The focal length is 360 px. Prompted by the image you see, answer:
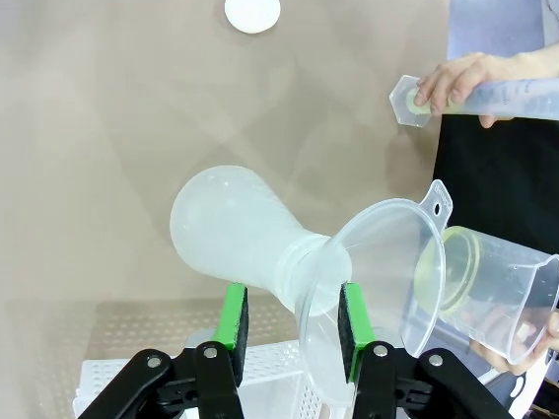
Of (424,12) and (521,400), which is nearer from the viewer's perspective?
(424,12)

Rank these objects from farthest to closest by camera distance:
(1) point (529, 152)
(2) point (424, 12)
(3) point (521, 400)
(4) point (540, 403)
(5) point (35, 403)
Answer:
(4) point (540, 403) > (3) point (521, 400) > (2) point (424, 12) > (1) point (529, 152) > (5) point (35, 403)

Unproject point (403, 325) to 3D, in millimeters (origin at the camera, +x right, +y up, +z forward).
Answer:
(74, -69, 196)

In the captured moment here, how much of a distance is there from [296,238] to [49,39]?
26.2cm

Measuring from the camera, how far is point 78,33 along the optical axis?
0.806ft

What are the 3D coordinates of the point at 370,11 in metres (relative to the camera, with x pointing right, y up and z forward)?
(0.110, 0.242, 0.380)

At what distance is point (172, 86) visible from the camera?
0.972ft

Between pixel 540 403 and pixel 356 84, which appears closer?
pixel 356 84

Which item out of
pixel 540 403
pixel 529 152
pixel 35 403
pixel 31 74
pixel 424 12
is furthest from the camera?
pixel 540 403

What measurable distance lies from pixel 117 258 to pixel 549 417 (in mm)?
4151

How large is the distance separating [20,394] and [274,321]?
0.980 ft

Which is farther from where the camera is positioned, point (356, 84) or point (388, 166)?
point (388, 166)

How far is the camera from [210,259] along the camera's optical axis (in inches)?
10.79

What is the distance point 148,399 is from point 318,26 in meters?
0.376

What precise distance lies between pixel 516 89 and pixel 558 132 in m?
0.172

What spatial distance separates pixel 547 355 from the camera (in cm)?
113.7

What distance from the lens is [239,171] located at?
33.3 cm

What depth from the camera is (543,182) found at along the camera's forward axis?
0.367 m

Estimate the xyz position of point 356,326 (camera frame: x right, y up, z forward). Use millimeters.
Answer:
(26, -40, 115)

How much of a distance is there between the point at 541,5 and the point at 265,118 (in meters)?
3.505

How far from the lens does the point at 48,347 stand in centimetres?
27.4

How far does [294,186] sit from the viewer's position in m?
0.374

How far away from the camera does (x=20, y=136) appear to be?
0.239m
